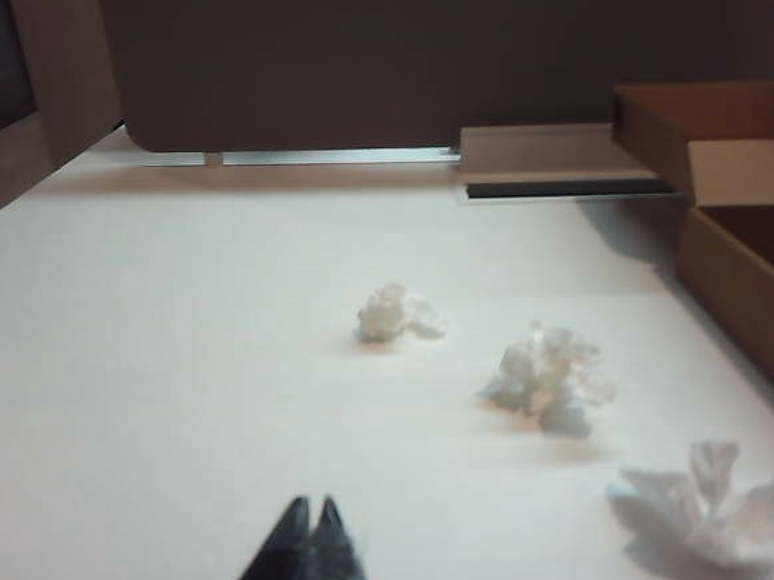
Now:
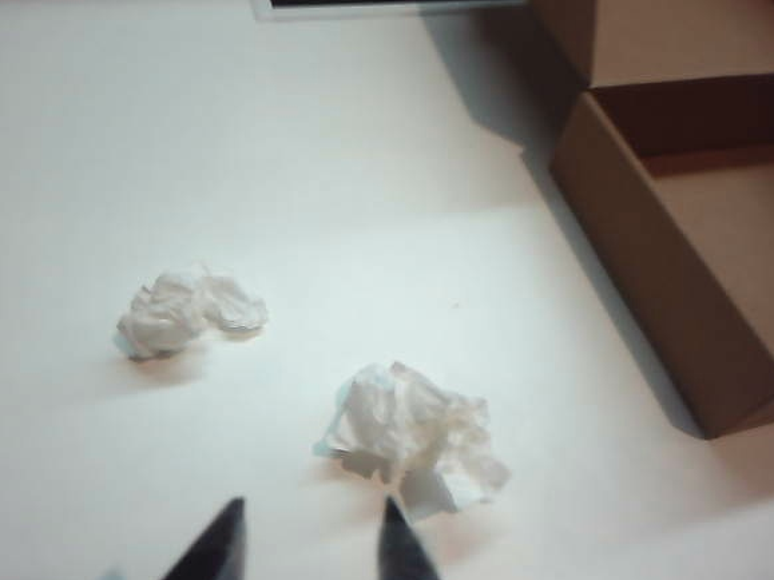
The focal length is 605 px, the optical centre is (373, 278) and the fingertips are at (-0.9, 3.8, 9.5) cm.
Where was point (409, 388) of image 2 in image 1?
[544, 334]
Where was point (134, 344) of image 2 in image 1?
[365, 324]
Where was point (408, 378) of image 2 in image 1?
[543, 329]
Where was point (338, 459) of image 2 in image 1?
[493, 400]
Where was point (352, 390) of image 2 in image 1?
[505, 353]
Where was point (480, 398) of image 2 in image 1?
[596, 347]
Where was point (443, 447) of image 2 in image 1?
[567, 371]
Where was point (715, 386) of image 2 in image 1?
out of view
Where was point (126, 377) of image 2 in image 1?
[353, 348]
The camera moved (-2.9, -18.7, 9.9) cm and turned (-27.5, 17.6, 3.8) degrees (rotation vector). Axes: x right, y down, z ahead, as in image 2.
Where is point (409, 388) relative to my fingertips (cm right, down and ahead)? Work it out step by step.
Same point in image 1: (544, 334)
Lens distortion: small
With the camera's turn undone = (544, 334) rotated by (27.5, -17.6, -3.8) degrees = (349, 27)
Disparity in y = 27 - 388 = -361 px
Pixels from centre = 27 - 278 = -251 px
Depth = (focal length · move down - pixels from centre · move ahead) / disparity = (605 · (-18.7) - (-251) · 9.9) / (-361) = (-11313.5 - (-2484.9)) / (-361) = -8828.6 / (-361) = 24.5 cm
Right of the camera = (x - centre x) · depth / focal length = (409 - 373) · 24.5 / 605 = 1.5 cm
Down from the camera = (y - centre y) · depth / focal length = (388 - 278) · 24.5 / 605 = 4.5 cm
From the fingertips = (right, down, depth) - fingertips = (1.5, 4.5, 24.5) - (-0.9, 3.8, 9.5) = (2.4, 0.7, 15.0) cm
Is that point where the fingertips would close? no
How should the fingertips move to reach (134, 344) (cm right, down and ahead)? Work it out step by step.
Same point in image 1: (365, 324)
Lens distortion: small
With the camera's turn undone = (365, 324) rotated by (27.5, -17.6, -3.8) degrees = (152, 18)
Disparity in y = 18 - 344 = -326 px
Pixels from centre = 18 - 278 = -260 px
Depth = (focal length · move down - pixels from centre · move ahead) / disparity = (605 · (-18.7) - (-260) · 9.9) / (-326) = (-11313.5 - (-2574)) / (-326) = -8739.5 / (-326) = 26.8 cm
Right of the camera = (x - centre x) · depth / focal length = (134 - 373) · 26.8 / 605 = -10.6 cm
Down from the camera = (y - centre y) · depth / focal length = (344 - 278) · 26.8 / 605 = 2.9 cm
From the fingertips = (right, down, depth) - fingertips = (-10.6, 2.9, 26.8) - (-0.9, 3.8, 9.5) = (-9.7, -0.9, 17.3) cm
Is that point where the fingertips would close? no
